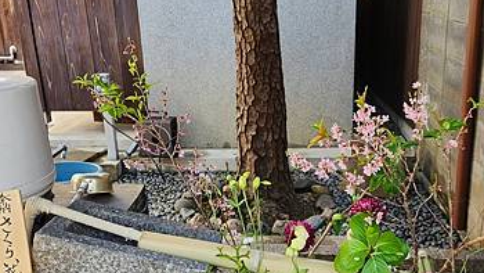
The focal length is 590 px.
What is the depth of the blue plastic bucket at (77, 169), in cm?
322.9
